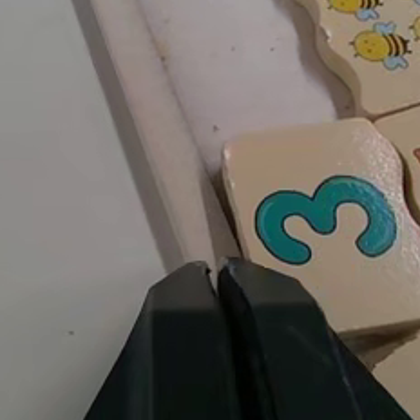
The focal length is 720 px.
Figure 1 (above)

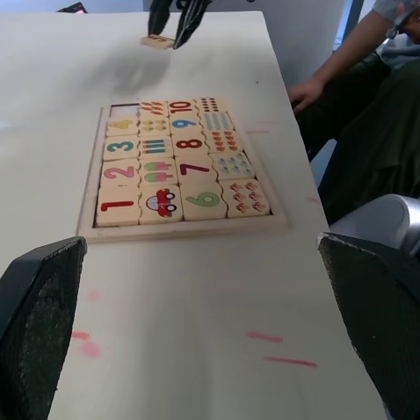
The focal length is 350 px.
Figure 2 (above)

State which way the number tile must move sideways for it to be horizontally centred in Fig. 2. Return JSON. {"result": "right"}
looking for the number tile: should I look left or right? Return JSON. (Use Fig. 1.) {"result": "right"}
